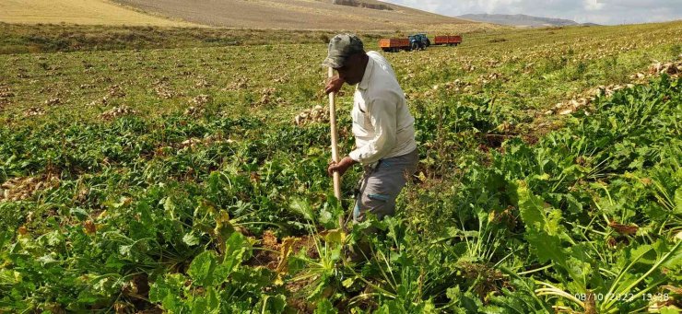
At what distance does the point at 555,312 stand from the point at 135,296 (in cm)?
321

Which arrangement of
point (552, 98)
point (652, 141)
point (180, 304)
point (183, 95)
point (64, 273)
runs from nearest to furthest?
point (180, 304) < point (64, 273) < point (652, 141) < point (552, 98) < point (183, 95)

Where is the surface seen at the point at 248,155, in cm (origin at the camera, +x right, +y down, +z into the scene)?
(-139, -3, 647)

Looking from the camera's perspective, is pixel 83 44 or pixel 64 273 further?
pixel 83 44

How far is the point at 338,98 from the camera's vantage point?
11.0 m

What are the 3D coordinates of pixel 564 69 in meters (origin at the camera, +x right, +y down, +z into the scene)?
(5.75, -2.25, 11.07)

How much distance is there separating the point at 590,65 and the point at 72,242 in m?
12.3

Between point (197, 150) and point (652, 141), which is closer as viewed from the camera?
point (652, 141)

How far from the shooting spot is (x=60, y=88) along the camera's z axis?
1561 cm

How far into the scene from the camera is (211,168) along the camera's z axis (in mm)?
6504

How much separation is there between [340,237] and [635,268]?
1915 mm

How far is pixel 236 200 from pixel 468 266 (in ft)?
8.89

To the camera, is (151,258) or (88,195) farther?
(88,195)

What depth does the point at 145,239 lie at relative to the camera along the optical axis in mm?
3717

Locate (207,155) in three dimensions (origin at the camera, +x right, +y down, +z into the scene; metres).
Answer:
(-2.05, -0.03, 6.62)

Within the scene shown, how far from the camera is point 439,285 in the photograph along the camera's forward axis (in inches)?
122

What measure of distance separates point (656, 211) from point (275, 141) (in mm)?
4868

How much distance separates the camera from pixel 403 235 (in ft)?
11.6

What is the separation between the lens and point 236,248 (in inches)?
123

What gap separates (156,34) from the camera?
113 feet

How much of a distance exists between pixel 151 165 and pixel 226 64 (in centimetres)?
1585

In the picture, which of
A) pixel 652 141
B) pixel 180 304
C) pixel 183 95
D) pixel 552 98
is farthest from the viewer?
pixel 183 95

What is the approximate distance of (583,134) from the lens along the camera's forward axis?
5.13 m
